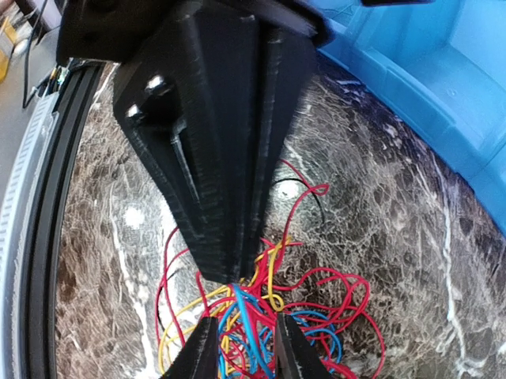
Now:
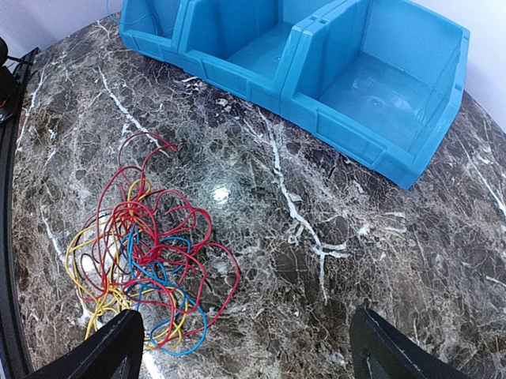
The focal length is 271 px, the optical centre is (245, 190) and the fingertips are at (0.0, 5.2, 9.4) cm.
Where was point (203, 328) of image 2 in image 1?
out of view
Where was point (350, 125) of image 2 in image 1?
out of view
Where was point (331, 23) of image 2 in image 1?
out of view
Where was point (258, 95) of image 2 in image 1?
[451, 146]
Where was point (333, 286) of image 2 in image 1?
out of view
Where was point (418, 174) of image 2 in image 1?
out of view
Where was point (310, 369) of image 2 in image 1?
out of view
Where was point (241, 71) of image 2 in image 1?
[441, 106]
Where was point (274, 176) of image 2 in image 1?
[442, 260]
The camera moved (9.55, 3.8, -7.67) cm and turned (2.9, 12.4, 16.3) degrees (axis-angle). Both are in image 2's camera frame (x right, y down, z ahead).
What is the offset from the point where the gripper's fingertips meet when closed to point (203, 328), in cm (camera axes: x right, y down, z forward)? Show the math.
In image 1: out of view, so can't triangulate
Estimated depth: about 20.8 cm
Right of the camera: about -3.6 cm
Down from the camera: about 11.8 cm
From the fingertips = (right, down, depth) - fingertips = (-3.6, 11.8, 20.8) - (0.0, 5.2, 9.4) = (-3.6, 6.6, 11.4) cm
Would the fingertips close on that exact spot? no
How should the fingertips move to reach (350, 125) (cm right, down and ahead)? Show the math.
In image 1: out of view, so can't triangulate
Estimated depth: about 22.8 cm
Right of the camera: about 9.5 cm
Down from the camera: about -5.8 cm
From the fingertips = (right, down, depth) - fingertips = (9.5, -5.8, 22.8) - (0.0, 5.2, 9.4) = (9.5, -11.0, 13.4) cm
Would the fingertips close on that exact spot? no
